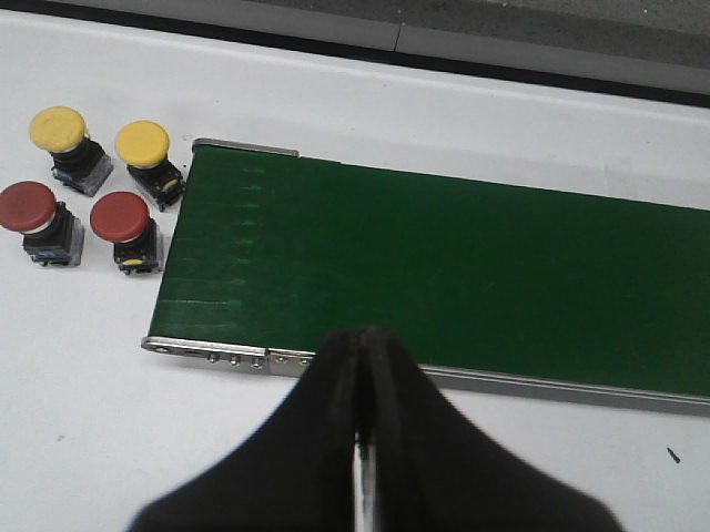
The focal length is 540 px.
Q: What is the distance between the camera and pixel x=160, y=266?
A: approximately 43 cm
Q: Depth to pixel x=673, y=437, please.
A: approximately 43 cm
Q: Pixel x=548, y=155 vs pixel x=424, y=472: is the first one farther from the camera?
A: yes
Q: Work out how far pixel x=24, y=340 is from the camera's viewpoint.
A: approximately 40 cm
Q: How far away does pixel x=497, y=269 sit from the point where this was shot?
A: approximately 39 cm
Q: How far away does pixel x=41, y=492 sit from the point where this was shot?
A: approximately 37 cm
